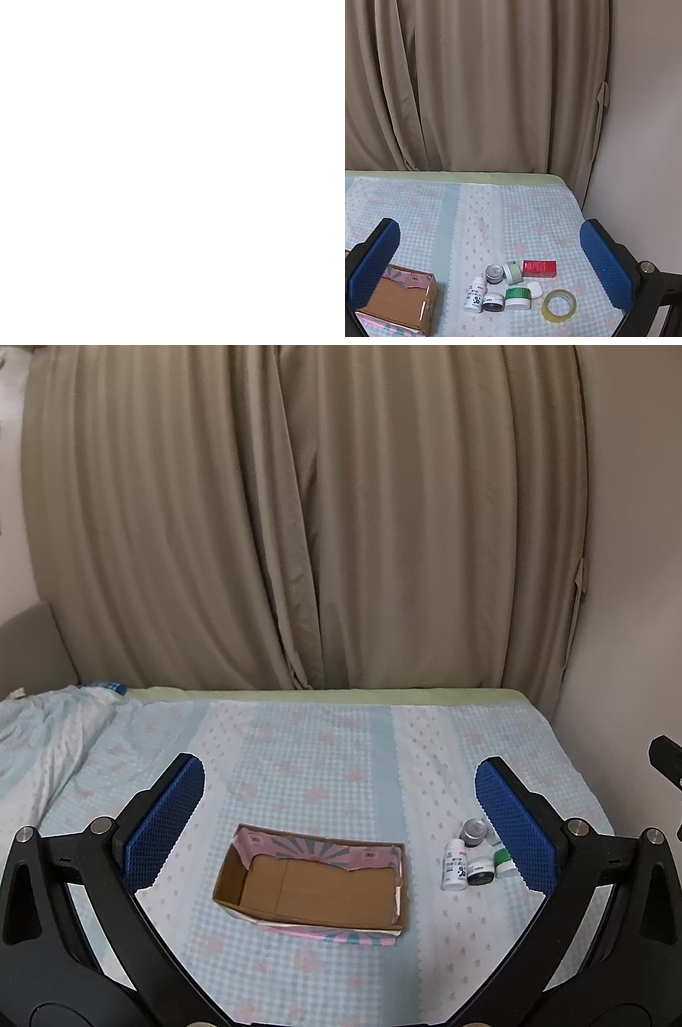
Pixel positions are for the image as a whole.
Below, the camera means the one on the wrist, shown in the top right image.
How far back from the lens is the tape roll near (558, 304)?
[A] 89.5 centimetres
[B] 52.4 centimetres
[B]
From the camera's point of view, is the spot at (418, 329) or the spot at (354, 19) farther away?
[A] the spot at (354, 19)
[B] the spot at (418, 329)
[A]
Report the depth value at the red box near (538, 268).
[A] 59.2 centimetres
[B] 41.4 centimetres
[A]
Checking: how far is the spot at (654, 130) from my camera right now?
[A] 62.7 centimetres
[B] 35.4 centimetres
[A]
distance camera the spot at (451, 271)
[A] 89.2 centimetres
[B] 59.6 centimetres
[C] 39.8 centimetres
[B]
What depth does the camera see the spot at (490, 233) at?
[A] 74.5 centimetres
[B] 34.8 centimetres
[A]
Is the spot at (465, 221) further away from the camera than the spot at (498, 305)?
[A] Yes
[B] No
[A]
